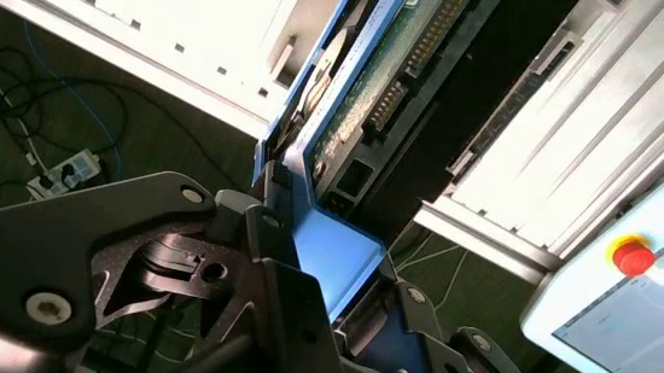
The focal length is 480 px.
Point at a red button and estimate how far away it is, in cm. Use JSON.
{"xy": [633, 256], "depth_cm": 41.5}
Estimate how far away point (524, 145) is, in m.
0.424
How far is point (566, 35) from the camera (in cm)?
35.0
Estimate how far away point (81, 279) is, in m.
0.074
